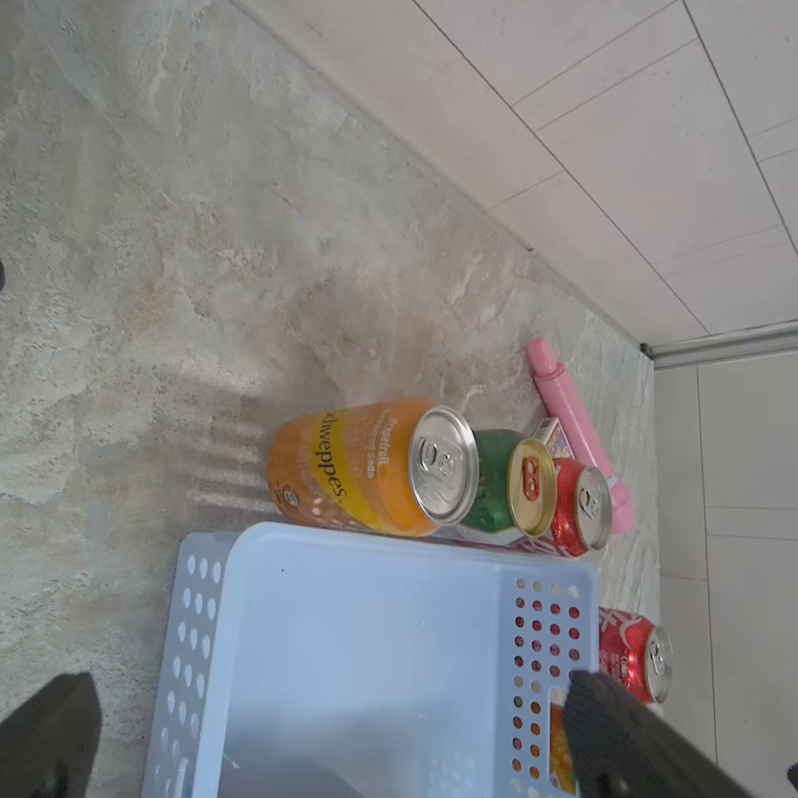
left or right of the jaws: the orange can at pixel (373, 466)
Right.
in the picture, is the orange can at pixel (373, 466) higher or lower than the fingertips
Higher.
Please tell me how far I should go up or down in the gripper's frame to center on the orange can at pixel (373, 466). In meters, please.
Down by 0.043 m.
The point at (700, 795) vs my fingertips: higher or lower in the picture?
Lower.
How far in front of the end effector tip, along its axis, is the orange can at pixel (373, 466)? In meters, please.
Roughly 0.135 m.
